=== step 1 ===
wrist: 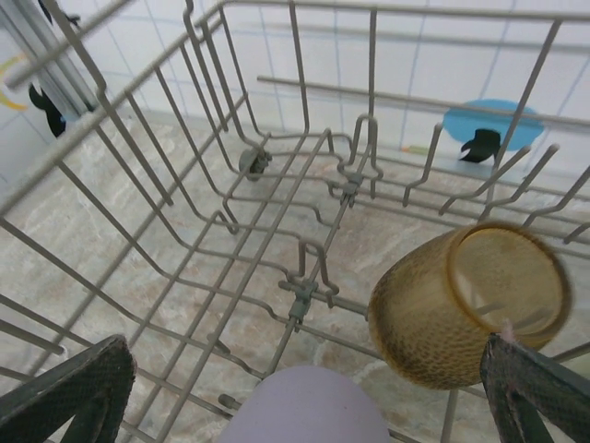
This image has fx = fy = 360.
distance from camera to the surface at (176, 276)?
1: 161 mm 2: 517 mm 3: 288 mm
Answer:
3
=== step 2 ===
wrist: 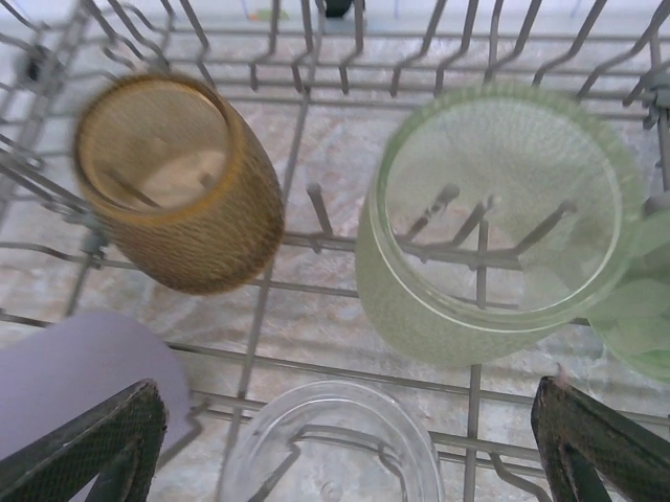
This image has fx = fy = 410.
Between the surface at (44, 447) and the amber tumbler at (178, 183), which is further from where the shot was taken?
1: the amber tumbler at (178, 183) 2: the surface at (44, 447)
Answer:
1
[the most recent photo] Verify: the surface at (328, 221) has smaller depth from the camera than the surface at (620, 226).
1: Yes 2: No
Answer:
2
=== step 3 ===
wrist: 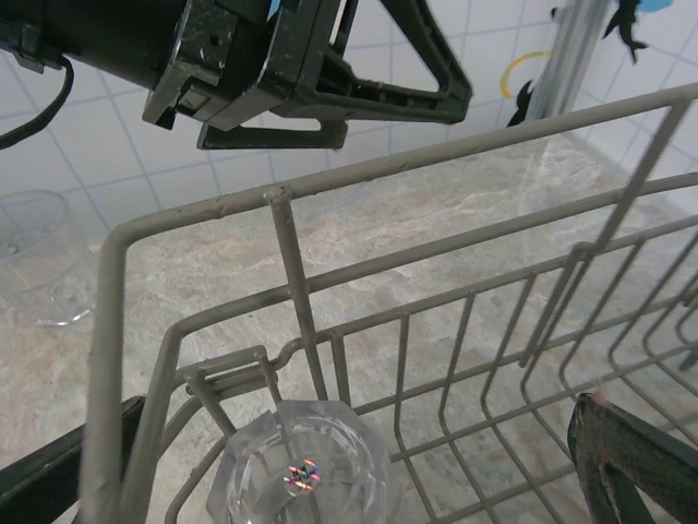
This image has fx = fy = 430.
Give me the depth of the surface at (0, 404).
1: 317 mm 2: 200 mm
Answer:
1
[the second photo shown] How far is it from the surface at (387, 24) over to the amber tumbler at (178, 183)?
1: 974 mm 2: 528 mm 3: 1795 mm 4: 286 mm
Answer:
4
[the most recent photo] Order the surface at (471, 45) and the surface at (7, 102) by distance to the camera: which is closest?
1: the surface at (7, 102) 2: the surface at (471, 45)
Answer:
1
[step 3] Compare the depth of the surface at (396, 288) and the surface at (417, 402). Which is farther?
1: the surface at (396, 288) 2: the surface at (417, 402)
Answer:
1
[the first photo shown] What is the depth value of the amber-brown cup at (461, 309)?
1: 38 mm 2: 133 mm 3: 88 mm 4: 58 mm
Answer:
2
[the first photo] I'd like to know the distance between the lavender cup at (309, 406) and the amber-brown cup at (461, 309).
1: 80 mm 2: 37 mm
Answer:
1
